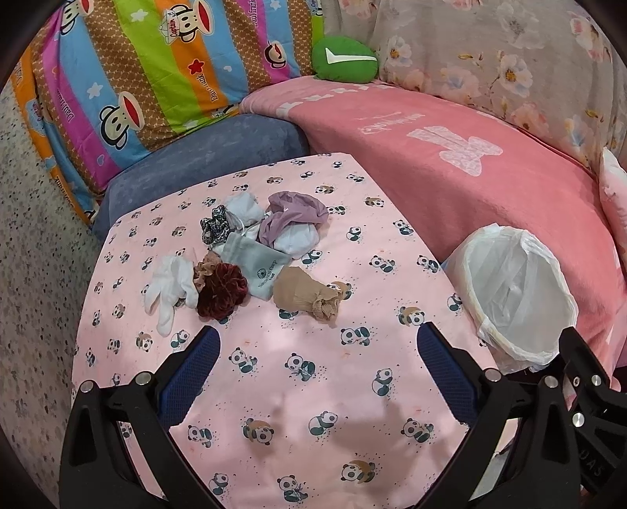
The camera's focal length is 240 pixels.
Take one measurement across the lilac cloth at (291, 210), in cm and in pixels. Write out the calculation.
Actual size: about 9.5 cm
Edges: (260, 226), (317, 199)
Size in pixels = sqrt((317 - 260)^2 + (226 - 199)^2) = 63 px
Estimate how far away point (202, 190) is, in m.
0.495
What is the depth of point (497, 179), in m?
0.402
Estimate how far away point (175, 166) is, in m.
0.621
